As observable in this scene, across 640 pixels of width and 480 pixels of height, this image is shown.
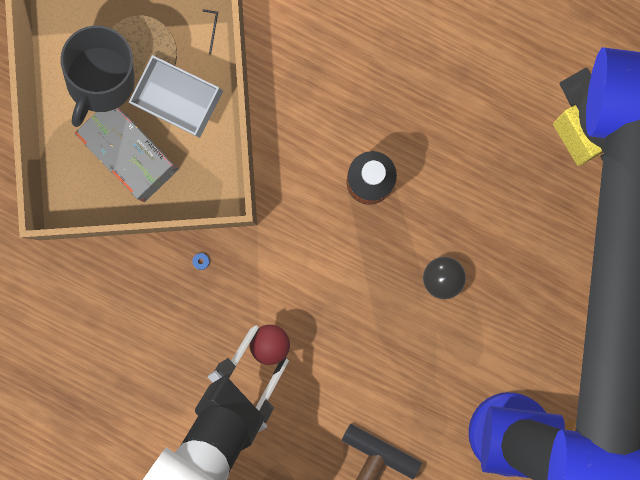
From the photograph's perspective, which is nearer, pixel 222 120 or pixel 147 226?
pixel 147 226

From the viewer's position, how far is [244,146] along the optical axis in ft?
5.585

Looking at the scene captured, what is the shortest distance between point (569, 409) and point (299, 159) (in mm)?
504

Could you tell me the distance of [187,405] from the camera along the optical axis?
1811 millimetres

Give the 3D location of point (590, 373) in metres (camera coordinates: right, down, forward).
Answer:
(0.244, 0.120, 1.194)

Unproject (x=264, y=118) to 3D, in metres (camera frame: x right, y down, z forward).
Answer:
(-0.076, -0.167, 1.824)

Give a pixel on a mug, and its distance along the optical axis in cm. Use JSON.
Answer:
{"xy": [97, 70], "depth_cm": 174.8}

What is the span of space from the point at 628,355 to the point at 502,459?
50.1cm

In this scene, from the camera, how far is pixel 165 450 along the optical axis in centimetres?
144.6

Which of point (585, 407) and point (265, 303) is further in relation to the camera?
point (265, 303)

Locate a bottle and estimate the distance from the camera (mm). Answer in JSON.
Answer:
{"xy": [371, 177], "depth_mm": 1666}

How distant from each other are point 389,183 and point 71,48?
44.4cm

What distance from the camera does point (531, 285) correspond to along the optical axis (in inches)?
71.47

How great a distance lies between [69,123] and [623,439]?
0.955 m

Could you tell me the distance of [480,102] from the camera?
1.824 meters

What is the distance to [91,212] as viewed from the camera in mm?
1817

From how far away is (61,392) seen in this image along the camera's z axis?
5.946 ft

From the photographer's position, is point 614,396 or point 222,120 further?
point 222,120

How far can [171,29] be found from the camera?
5.988ft
